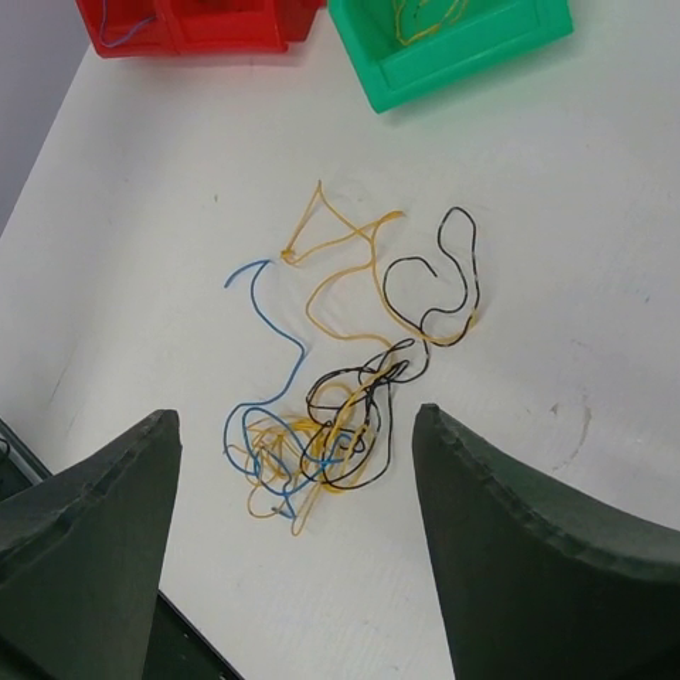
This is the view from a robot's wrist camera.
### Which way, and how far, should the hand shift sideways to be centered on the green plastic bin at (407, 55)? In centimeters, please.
Right 6.4cm.

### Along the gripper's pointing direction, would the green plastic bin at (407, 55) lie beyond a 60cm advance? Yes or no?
No.

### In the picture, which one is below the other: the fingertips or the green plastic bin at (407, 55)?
The fingertips.

